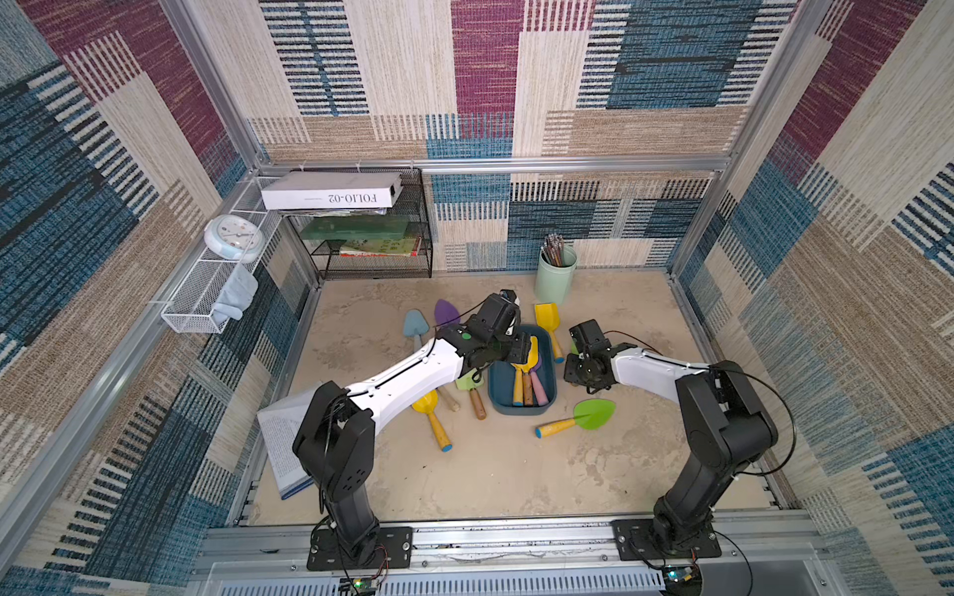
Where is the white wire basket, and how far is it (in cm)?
(191, 311), 69.6 cm
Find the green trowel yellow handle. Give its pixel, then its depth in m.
(590, 414), 0.924 m
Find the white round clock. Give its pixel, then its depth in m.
(233, 237), 0.763 m
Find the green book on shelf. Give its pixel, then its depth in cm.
(318, 229), 101.1 cm
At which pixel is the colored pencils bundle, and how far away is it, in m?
(553, 247), 1.054 m
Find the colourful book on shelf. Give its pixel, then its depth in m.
(397, 247), 1.025 m
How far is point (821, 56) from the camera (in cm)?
72.5
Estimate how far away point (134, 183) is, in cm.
62.5
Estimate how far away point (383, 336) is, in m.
1.08
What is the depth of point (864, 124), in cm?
64.3
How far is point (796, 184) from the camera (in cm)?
78.4
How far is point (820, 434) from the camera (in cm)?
74.7
